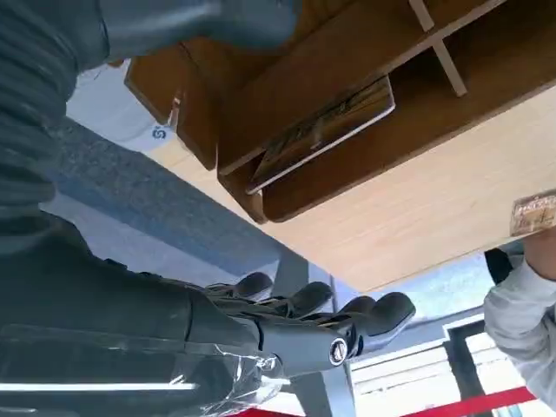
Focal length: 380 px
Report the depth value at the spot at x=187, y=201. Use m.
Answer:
1.582 meters
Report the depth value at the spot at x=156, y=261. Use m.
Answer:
1.948 meters
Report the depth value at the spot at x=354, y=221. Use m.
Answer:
0.436 meters
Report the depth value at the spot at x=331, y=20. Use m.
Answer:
0.173 meters
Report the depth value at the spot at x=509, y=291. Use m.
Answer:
0.746 meters
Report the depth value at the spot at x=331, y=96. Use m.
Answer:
0.144 meters
